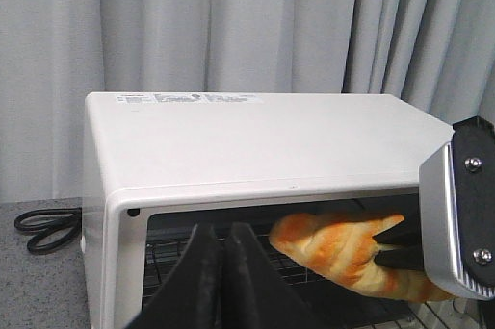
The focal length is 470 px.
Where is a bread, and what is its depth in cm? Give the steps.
Location: (331, 243)
Endpoints: (359, 292), (363, 212)
Size in pixels = sqrt((363 - 359)^2 + (292 - 212)^2) = 80 px
Actual size: about 5.5 cm
Depth = focal length * actual size / size in pixels = 470 * 5.5 / 80 = 32.3 cm
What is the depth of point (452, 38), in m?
0.819
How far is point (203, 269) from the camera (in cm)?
8.8
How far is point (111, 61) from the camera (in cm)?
63.5
